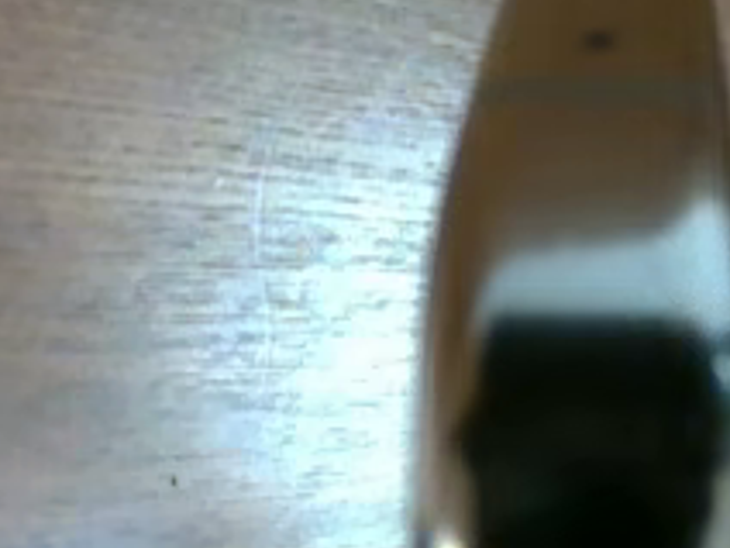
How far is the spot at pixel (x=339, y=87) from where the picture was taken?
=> 20.9 cm
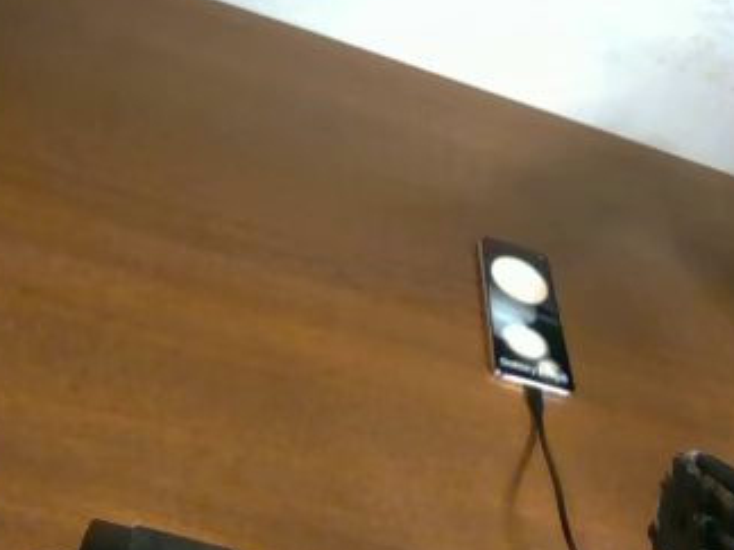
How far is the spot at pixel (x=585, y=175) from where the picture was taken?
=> 87.3 cm
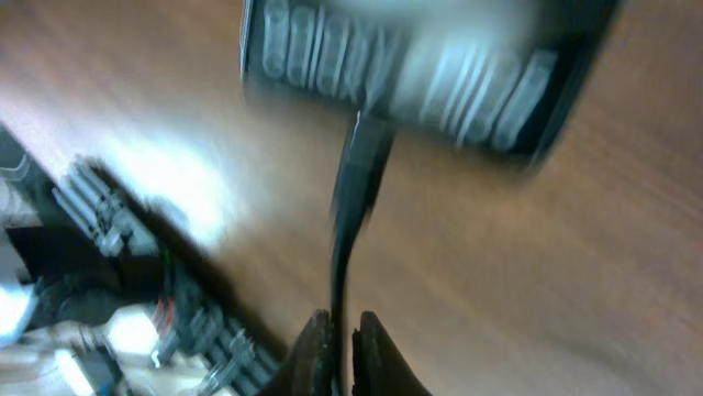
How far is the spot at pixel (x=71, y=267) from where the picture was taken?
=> 27.7 cm
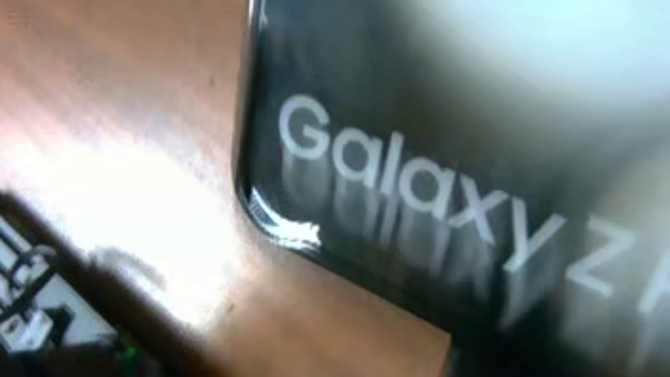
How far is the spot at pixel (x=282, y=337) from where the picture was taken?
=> 38.2 cm
